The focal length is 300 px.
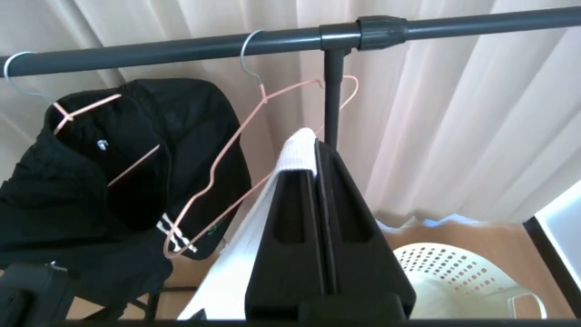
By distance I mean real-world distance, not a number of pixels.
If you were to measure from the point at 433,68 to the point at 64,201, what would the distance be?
29.99 inches

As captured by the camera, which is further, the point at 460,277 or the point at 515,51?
the point at 460,277

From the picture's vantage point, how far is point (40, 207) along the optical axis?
442 millimetres

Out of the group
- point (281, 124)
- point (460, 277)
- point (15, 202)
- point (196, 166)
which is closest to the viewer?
point (15, 202)

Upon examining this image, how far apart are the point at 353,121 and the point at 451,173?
447 millimetres

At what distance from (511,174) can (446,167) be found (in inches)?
9.37

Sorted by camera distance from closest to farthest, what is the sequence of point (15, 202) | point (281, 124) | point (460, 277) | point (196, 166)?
1. point (15, 202)
2. point (196, 166)
3. point (281, 124)
4. point (460, 277)

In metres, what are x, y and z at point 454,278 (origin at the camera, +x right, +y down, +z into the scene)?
(0.614, 0.434, 1.106)

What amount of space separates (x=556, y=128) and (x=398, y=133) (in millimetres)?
429

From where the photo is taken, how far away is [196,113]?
56.8 centimetres

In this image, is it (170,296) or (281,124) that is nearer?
(281,124)

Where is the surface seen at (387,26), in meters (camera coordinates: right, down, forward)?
(0.099, -0.139, 0.304)

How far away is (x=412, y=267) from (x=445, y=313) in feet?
0.661

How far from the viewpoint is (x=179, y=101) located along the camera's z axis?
534mm

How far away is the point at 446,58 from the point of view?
65.2cm

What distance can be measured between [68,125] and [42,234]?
0.590 feet

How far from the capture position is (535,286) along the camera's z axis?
1.168 metres

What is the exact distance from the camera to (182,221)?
0.629 m

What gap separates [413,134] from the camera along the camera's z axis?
85.9cm

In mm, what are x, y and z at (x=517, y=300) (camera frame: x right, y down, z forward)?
(708, 429, 919)

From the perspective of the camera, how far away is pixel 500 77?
0.688 m

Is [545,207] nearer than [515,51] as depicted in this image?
No

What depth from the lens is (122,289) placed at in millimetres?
661
